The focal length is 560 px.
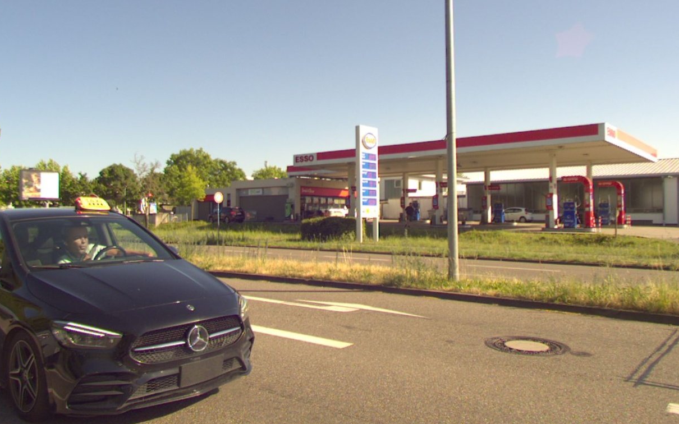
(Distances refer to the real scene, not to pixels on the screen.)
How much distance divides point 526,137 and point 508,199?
83.7ft

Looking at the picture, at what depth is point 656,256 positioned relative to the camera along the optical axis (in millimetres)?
22513

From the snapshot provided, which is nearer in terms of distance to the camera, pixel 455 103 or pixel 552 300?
pixel 552 300

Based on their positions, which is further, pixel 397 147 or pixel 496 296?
pixel 397 147

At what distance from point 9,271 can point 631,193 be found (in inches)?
2205

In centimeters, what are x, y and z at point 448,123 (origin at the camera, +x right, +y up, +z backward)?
(188, 150, -990)

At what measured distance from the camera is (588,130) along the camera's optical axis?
32279 millimetres

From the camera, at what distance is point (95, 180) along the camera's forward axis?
6992cm

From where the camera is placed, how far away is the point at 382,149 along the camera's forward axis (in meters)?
40.4

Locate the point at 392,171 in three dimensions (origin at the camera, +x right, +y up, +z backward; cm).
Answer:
(468, 357, -5077)

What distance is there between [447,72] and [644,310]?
476cm

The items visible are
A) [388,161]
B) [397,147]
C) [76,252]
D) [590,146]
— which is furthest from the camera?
[388,161]

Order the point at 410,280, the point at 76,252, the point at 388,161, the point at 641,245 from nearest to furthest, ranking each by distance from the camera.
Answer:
the point at 76,252 → the point at 410,280 → the point at 641,245 → the point at 388,161

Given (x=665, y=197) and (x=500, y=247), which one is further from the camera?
(x=665, y=197)

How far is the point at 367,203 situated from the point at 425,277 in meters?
21.5

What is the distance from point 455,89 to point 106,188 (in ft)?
231

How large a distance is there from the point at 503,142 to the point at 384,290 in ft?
89.9

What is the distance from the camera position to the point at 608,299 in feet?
26.6

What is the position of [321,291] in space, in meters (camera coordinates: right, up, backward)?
(-0.35, -1.42, -10.30)

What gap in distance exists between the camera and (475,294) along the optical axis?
9.22 m

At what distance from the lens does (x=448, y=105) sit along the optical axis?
32.6 ft

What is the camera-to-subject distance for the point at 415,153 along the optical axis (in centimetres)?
3891

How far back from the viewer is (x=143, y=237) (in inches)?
219
